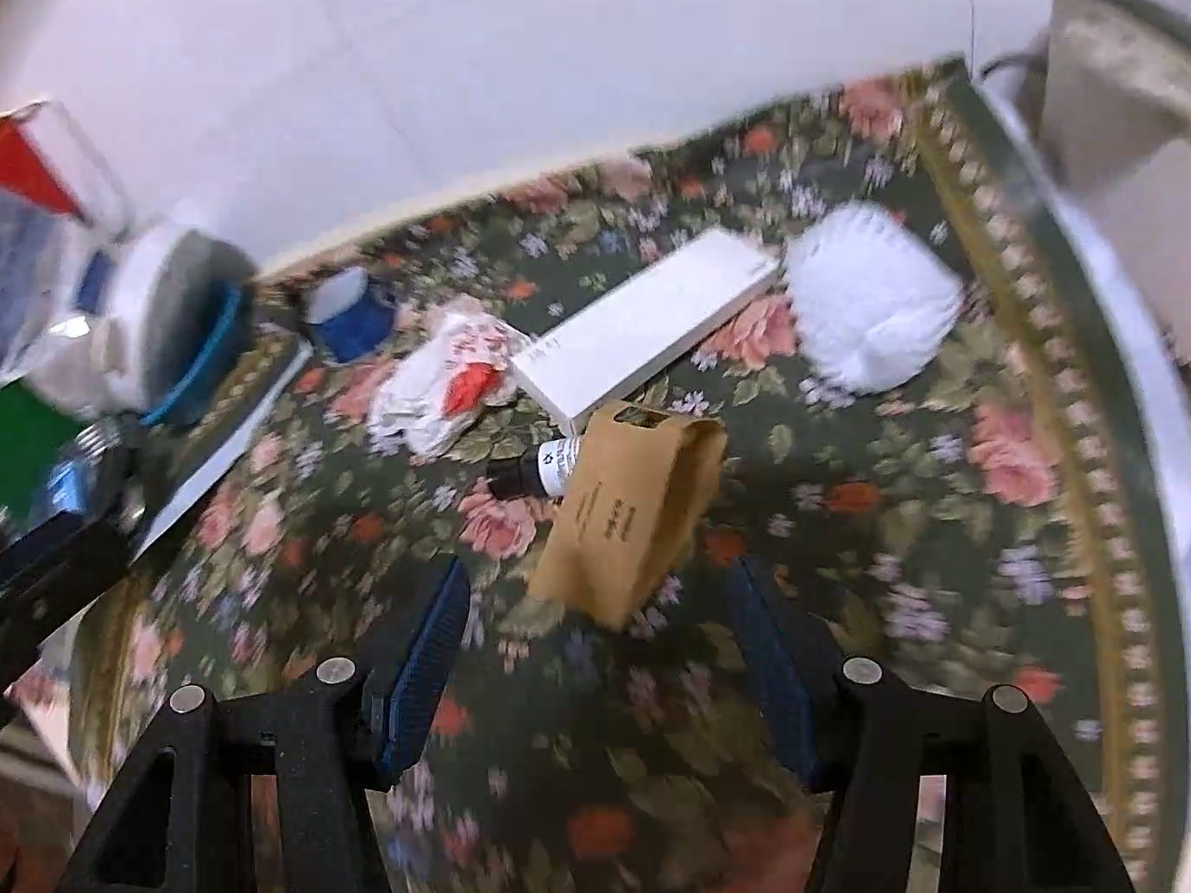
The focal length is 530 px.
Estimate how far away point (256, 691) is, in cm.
24.2
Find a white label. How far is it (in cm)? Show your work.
Location: (557, 454)
Edge pixels: (545, 490), (561, 439)
Size in pixels = sqrt((561 - 545)^2 + (490 - 439)^2) = 53 px
Real size: about 2.4 cm
Depth = focal length * real size / size in pixels = 530 * 2.4 / 53 = 24.0 cm
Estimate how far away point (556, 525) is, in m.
0.194
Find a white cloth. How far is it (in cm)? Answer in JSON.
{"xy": [874, 302], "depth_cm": 21.0}
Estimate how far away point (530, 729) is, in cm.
19.8
